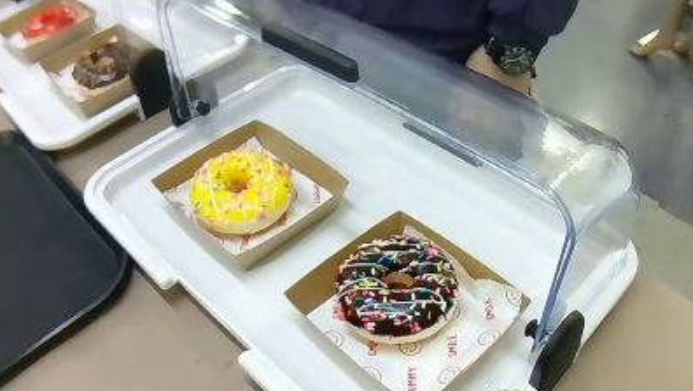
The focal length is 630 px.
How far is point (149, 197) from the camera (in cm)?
59.9
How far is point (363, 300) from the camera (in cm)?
46.8
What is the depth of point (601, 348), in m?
0.465
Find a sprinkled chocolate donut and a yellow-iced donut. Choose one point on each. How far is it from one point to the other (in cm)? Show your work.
Sprinkled chocolate donut: pixel (396, 284), depth ≈ 47.0 cm
Yellow-iced donut: pixel (240, 195), depth ≈ 55.7 cm
Difference in the image plane ≈ 15.0 cm
Depth difference = 55.7 - 47.0 = 8.7 cm
Straight-line distance = √(difference in the image plane² + depth difference²) = √(15.0² + 8.7²) = 17.3 cm
